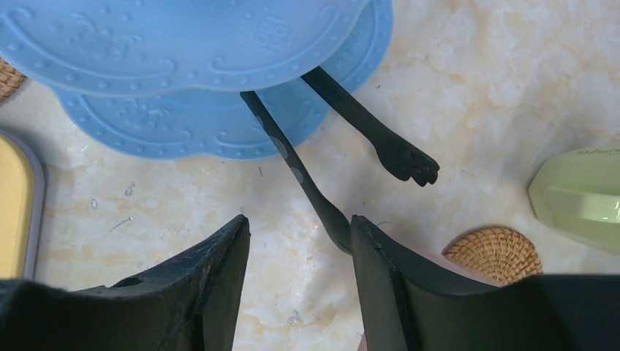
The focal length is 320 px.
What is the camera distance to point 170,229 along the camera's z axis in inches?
8.88

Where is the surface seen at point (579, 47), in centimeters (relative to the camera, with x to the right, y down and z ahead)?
(23.4, -11.4, 27.2)

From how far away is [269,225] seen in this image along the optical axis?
238mm

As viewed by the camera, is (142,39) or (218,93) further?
(218,93)

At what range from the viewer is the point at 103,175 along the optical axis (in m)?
0.215

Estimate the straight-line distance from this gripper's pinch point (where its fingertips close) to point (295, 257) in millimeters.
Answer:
103

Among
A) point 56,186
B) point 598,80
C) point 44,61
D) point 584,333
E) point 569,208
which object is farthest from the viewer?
point 598,80

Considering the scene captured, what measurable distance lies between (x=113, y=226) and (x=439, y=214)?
24.8 centimetres

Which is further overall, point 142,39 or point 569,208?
point 569,208

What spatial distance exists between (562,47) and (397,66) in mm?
154

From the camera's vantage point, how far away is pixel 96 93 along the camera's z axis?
106 mm

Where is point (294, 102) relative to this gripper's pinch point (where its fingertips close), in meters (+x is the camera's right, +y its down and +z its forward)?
(-0.007, -0.073, 0.072)

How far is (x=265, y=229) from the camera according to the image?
23.8 cm

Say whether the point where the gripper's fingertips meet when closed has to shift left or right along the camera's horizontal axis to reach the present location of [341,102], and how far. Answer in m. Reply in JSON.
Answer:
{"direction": "right", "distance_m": 0.024}

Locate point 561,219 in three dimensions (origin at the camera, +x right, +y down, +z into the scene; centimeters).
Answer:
(19.3, 3.2, 24.0)

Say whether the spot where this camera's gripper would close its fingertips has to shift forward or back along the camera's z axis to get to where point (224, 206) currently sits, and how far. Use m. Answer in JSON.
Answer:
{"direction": "forward", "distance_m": 0.082}

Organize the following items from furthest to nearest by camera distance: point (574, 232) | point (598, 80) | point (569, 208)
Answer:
point (598, 80)
point (574, 232)
point (569, 208)

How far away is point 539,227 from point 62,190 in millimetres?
380

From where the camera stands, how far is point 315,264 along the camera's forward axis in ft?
0.809

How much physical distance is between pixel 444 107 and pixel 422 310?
0.747 ft

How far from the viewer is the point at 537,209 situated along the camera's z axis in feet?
0.873

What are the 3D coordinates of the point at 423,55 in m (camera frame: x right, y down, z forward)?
(0.089, -0.096, 0.248)

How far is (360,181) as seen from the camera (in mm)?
247

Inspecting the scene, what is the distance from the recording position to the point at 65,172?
0.211 meters

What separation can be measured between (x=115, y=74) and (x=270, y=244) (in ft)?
0.524

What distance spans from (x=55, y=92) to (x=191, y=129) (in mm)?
81

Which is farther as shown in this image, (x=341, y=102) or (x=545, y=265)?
(x=545, y=265)
